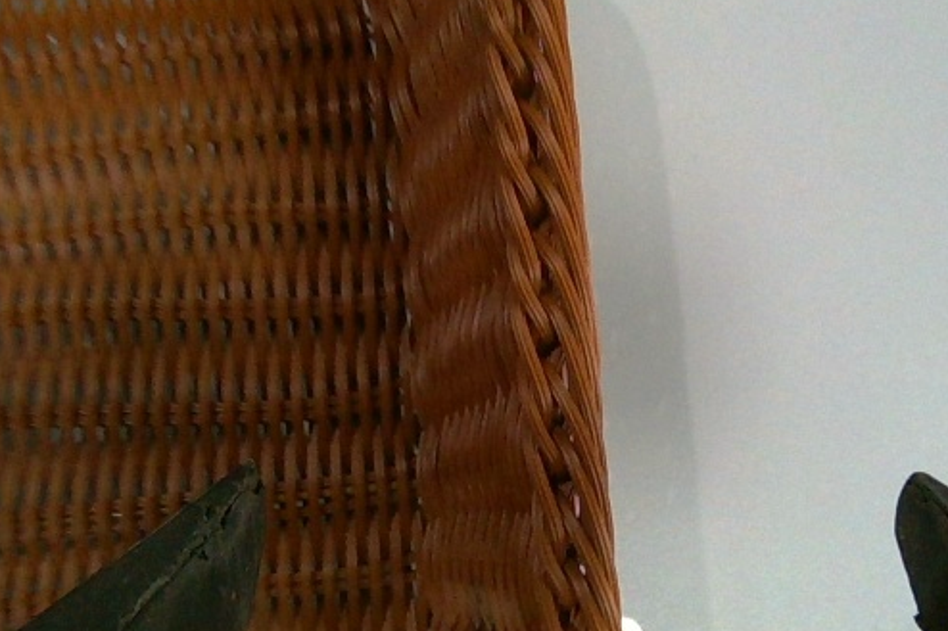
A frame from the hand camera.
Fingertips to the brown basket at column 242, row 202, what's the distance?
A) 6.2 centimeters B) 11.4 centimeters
B
